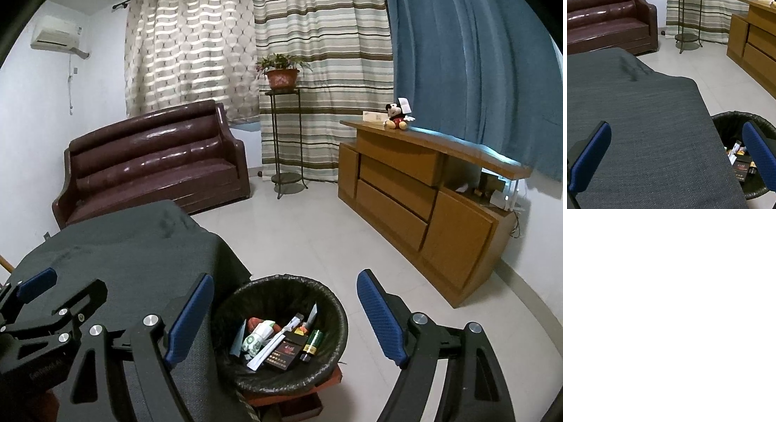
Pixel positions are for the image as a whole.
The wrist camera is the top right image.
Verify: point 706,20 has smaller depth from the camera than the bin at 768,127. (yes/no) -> no
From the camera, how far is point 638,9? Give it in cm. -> 178.1cm
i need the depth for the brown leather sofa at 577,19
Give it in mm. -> 1577mm
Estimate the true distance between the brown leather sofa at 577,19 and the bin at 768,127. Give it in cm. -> 206.1cm
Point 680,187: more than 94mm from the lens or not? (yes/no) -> yes
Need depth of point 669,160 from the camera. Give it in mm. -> 230mm
